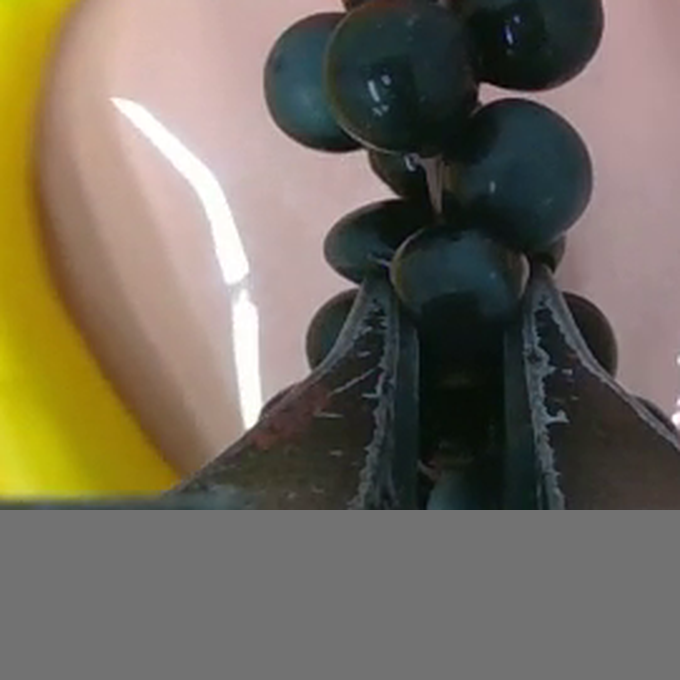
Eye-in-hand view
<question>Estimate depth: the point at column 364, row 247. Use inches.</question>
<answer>5 in.</answer>
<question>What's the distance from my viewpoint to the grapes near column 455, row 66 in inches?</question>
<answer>5 in.</answer>
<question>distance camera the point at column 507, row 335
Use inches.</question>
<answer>5 in.</answer>
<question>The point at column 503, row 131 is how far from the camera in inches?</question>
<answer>5 in.</answer>
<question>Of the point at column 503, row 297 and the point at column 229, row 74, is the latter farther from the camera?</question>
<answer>Yes.</answer>
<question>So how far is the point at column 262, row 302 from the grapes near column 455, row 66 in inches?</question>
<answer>5 in.</answer>
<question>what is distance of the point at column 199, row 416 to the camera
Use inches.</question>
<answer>10 in.</answer>
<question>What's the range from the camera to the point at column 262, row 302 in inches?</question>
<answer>10 in.</answer>
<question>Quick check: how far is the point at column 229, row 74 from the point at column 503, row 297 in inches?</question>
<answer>5 in.</answer>
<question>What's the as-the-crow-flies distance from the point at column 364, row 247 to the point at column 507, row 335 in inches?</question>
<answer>1 in.</answer>
